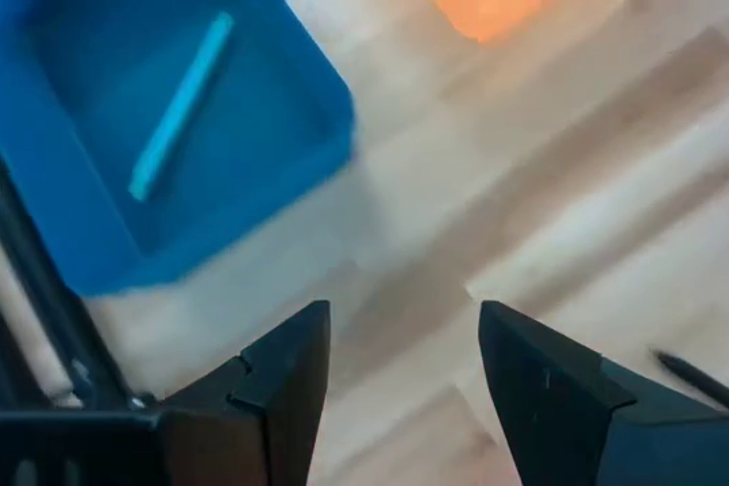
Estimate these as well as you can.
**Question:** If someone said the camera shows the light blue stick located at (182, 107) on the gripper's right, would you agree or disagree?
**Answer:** Disagree

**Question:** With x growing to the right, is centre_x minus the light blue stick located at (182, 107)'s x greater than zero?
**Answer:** Yes

